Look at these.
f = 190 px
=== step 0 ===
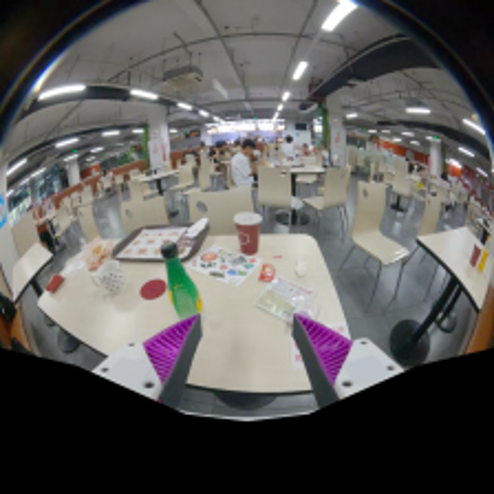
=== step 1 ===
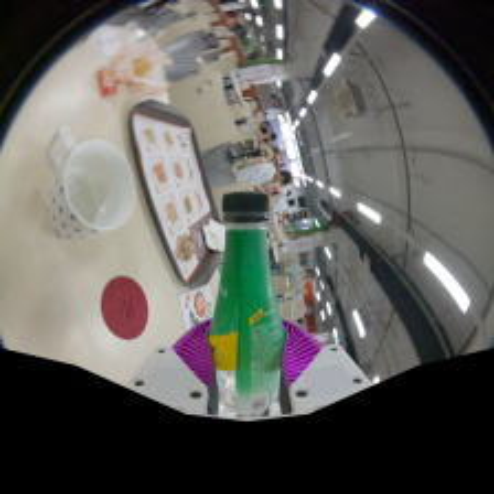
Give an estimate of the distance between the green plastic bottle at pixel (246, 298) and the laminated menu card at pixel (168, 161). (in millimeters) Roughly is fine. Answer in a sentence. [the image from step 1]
The distance from the green plastic bottle at pixel (246, 298) to the laminated menu card at pixel (168, 161) is 383 mm.

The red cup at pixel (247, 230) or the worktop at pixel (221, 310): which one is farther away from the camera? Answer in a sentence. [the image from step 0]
Of the red cup at pixel (247, 230) and the worktop at pixel (221, 310), the more distant from the viewpoint is the red cup.

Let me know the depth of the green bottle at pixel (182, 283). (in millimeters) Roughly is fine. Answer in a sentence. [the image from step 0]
The distance between the lens and the green bottle at pixel (182, 283) is 312 mm.

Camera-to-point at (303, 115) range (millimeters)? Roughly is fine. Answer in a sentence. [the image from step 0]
The range from the camera to the point at (303, 115) is 6490 mm.

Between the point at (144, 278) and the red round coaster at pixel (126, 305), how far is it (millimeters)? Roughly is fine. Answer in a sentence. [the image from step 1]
The Euclidean distance from the red round coaster at pixel (126, 305) to the point at (144, 278) measures 58 mm.

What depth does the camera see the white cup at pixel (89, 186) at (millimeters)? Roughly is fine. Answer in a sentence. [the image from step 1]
The white cup at pixel (89, 186) lies at roughly 151 mm from the camera.

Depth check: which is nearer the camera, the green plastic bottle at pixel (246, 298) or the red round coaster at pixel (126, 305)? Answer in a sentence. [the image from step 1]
Of the green plastic bottle at pixel (246, 298) and the red round coaster at pixel (126, 305), nearest the camera position is the green plastic bottle.

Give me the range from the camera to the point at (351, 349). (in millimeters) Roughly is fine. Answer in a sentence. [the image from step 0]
Looking through the camera, the point at (351, 349) is about 83 mm away.

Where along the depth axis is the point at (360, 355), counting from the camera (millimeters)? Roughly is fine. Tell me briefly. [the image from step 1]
The scene depth at the point at (360, 355) is 5066 mm.

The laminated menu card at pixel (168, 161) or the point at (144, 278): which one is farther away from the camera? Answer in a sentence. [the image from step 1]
Between the laminated menu card at pixel (168, 161) and the point at (144, 278), the object deeper in the scene is the laminated menu card at pixel (168, 161).

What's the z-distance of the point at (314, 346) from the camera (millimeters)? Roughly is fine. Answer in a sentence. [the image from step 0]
In camera coordinates, the point at (314, 346) has a depth of 94 mm.

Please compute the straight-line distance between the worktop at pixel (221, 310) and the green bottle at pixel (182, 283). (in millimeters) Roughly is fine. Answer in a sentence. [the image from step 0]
The distance from the worktop at pixel (221, 310) to the green bottle at pixel (182, 283) is 174 mm.

